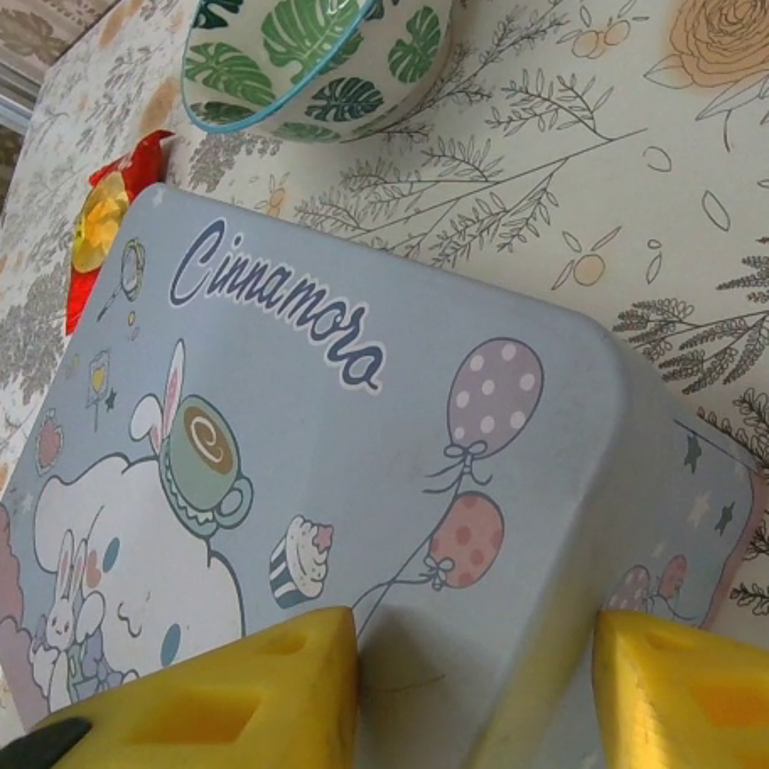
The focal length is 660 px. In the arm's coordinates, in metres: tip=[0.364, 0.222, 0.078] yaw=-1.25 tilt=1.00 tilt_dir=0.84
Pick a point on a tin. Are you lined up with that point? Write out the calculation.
Tin: at (314, 446)
Where the gripper would land, going straight down: (478, 645)
Offset right in the image ~ -0.024 m
Offset up in the image ~ 0.032 m
Image right, in the arm's axes = (cos(yaw), sin(yaw)) = (cos(-1.25), sin(-1.25)) = (0.315, -0.949)
Image up, in the arm's axes = (-sin(yaw), cos(yaw)) = (0.949, 0.315)
Move = offset right * image right + offset up * image up = -0.024 * (0.315, -0.949) + 0.032 * (0.949, 0.315) = (0.023, 0.033) m
Goal = tip + move = (0.364, 0.222) + (0.023, 0.033) = (0.387, 0.255) m
Length of the move = sqrt(0.023**2 + 0.033**2) = 0.040 m
Lined up (within 0.02 m)? 0.040 >= 0.02, so no
